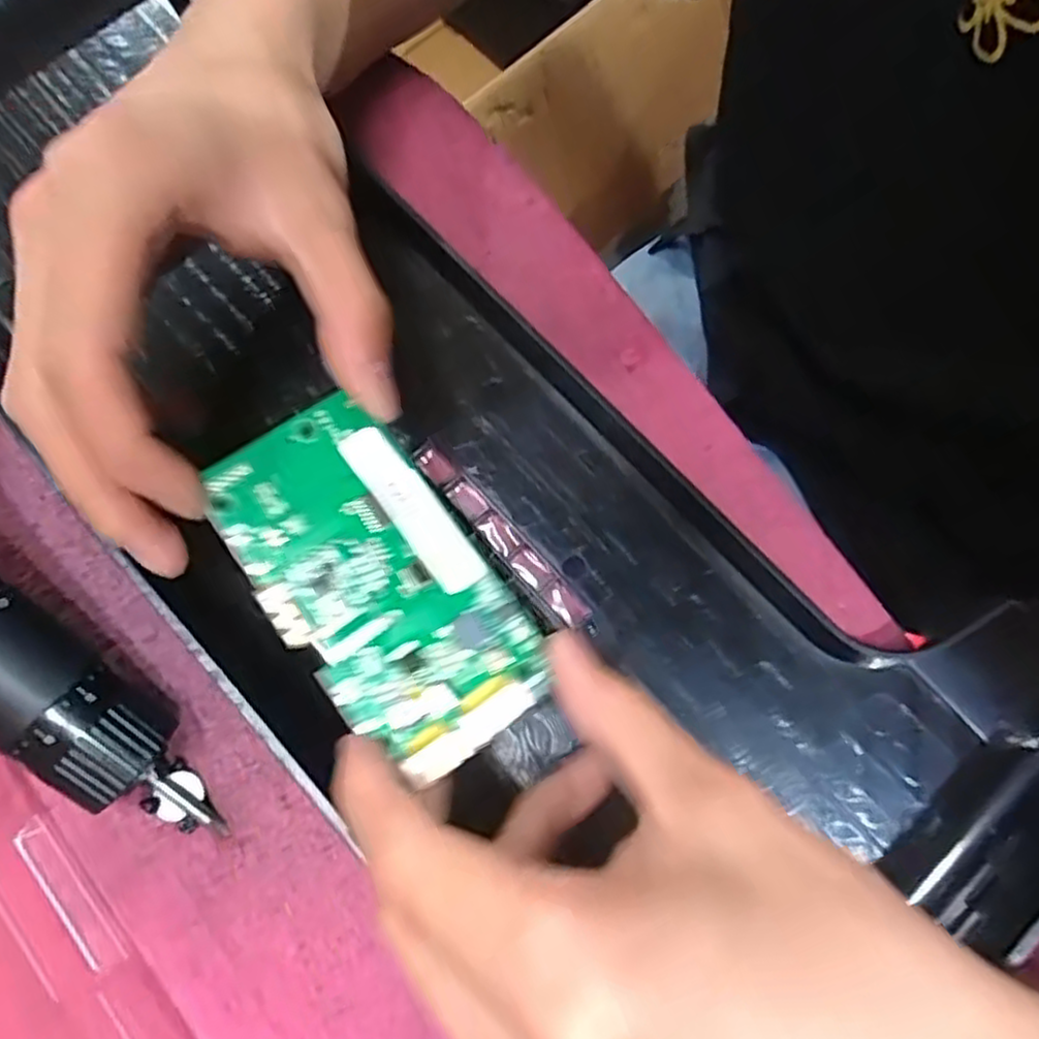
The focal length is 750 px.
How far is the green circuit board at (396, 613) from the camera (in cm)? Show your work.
Endpoints: (256, 439), (488, 744)
Real size ≈ 9.6 cm
Size in pixels = sqrt((488 - 256)^2 + (744 - 439)^2) = 383 px
Distance from the camera = focal length * real size / size in pixels = 750 * 9.6 / 383 = 18.8 cm
